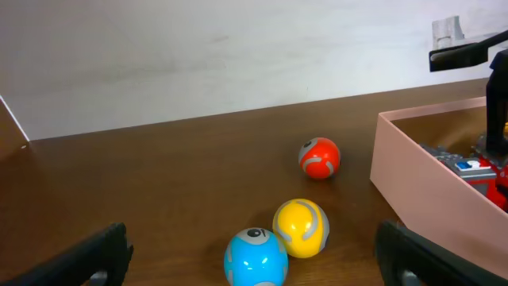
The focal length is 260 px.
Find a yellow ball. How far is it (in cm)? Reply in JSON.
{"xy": [300, 219], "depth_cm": 24.8}
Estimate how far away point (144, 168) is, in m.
0.461
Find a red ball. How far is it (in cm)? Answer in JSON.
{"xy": [320, 153], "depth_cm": 34.8}
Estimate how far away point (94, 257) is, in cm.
7.5
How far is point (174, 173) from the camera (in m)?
0.436
